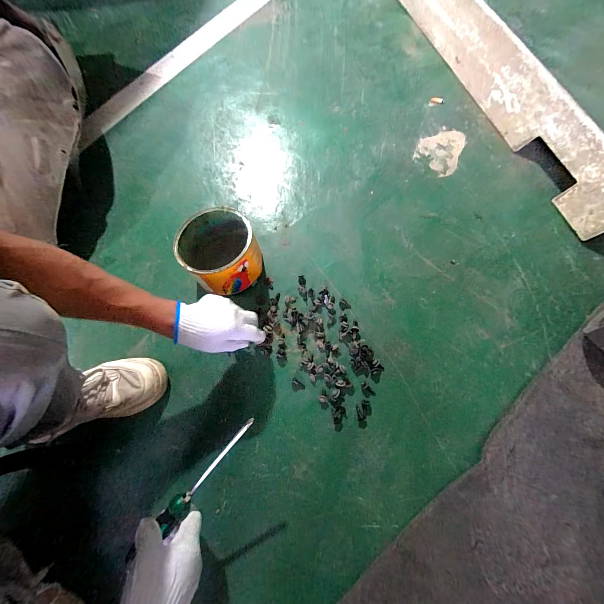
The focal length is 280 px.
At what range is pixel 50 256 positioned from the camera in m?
0.34

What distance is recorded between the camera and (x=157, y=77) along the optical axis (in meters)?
0.90

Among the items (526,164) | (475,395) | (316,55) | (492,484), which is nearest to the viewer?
(492,484)

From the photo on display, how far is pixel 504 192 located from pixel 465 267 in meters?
0.24

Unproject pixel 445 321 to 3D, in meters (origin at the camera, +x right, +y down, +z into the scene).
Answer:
(0.289, 0.039, 0.563)

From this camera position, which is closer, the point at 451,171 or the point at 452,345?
the point at 452,345

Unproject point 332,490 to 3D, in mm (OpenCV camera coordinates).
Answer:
(51, 317, 467)

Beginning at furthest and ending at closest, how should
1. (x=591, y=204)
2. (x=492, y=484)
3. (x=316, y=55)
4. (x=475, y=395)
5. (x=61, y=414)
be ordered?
1. (x=316, y=55)
2. (x=591, y=204)
3. (x=475, y=395)
4. (x=492, y=484)
5. (x=61, y=414)

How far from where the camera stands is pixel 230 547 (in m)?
0.45

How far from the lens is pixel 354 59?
0.87 m

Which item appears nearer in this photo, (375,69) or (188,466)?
(188,466)

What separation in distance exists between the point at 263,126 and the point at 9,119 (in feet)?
1.83

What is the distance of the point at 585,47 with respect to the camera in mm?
860

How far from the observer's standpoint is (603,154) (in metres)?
0.58

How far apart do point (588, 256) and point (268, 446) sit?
772 millimetres

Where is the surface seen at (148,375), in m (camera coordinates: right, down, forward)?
(-0.279, 0.134, 0.507)

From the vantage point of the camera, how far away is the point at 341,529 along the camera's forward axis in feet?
1.46

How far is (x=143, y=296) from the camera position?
1.349 ft

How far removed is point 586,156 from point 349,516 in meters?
0.87

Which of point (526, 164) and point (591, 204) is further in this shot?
point (526, 164)

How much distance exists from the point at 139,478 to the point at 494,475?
1.971ft

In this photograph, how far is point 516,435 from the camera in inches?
18.84

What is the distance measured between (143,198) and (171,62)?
54.1 cm
